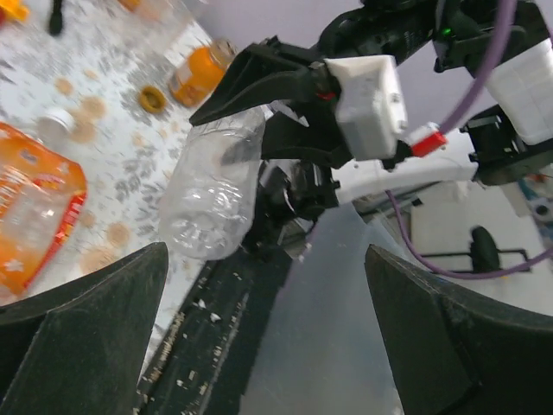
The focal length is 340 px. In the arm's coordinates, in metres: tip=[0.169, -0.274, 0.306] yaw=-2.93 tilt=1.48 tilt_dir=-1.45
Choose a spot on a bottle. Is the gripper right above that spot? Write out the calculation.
Bottle: at (200, 73)
Spot straight below the gripper: (55, 339)
Error right in the image ≈ 0.055 m
Error up in the image ≈ 0.373 m
Image right, in the arm's axes = (cos(yaw), sin(yaw)) = (cos(-2.93), sin(-2.93)) = (-0.978, -0.210)
Image up, in the arm's axes = (-sin(yaw), cos(yaw)) = (0.210, -0.978)
Move = error right · image right + error up · image up = 0.055 · (-0.978, -0.210) + 0.373 · (0.210, -0.978) = (0.025, -0.376) m
Goal = tip + move = (0.169, -0.274) + (0.025, -0.376) = (0.194, -0.650) m
Length of the move = √(0.025² + (-0.376)²) = 0.377 m
Lined up (within 0.02 m)? 0.377 ≥ 0.02, so no
